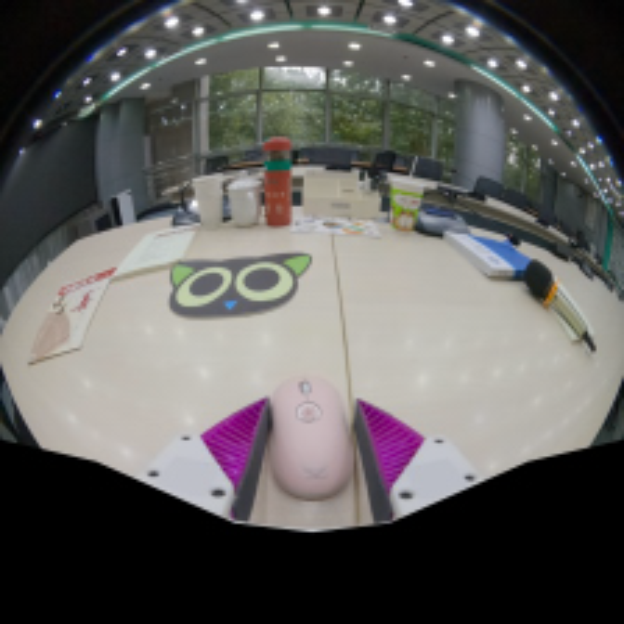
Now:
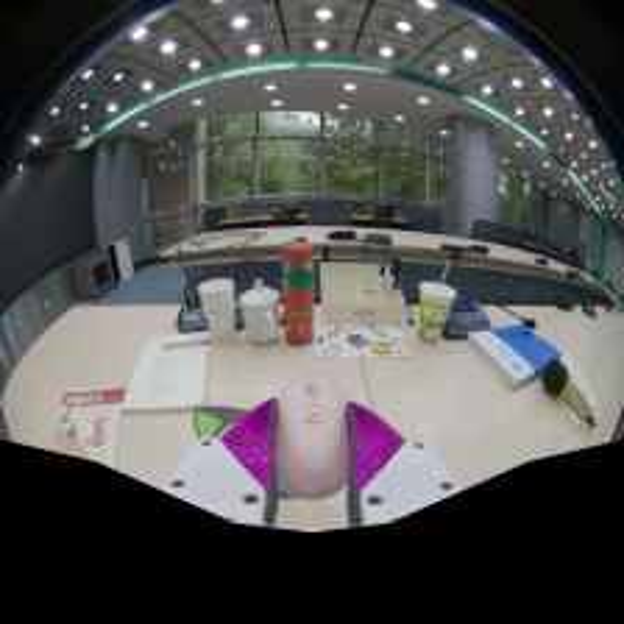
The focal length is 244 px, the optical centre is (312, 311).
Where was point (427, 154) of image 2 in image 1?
[435, 114]
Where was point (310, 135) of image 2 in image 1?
[315, 88]
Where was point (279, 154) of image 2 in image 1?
[285, 107]
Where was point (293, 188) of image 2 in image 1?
[299, 139]
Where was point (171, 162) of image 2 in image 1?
[173, 118]
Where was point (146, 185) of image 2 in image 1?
[148, 141]
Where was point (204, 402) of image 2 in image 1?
[183, 257]
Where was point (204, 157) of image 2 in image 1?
[207, 111]
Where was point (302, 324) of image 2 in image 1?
[279, 205]
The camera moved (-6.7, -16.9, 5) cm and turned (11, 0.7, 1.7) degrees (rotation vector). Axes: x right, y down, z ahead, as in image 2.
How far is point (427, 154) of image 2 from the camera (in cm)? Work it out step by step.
Same point in image 1: (435, 114)
Lens distortion: too large to triangulate
Estimated depth ≈ 432.1 cm
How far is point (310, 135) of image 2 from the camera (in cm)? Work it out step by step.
Same point in image 1: (315, 88)
Lens distortion: too large to triangulate
Estimated depth ≈ 403.7 cm
